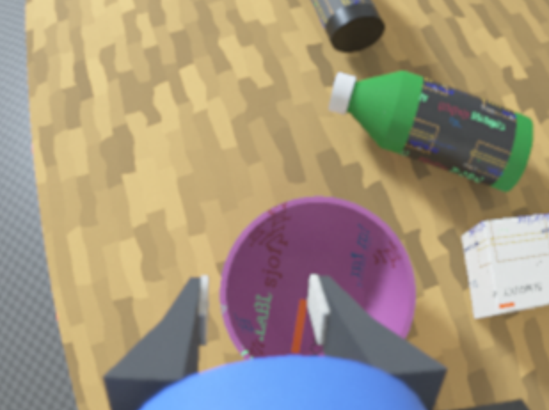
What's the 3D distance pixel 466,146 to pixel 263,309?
Approximately 183 mm.
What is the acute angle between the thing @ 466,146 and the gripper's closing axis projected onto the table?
Approximately 21°.
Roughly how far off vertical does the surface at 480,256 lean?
Approximately 1°.
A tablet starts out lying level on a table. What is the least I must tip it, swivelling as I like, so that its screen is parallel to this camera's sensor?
Approximately 18°.
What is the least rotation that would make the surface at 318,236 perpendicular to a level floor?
Approximately 42°.
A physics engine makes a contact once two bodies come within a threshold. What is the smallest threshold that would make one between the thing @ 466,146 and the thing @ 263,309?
Approximately 60 mm.
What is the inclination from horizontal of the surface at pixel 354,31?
Approximately 90°.
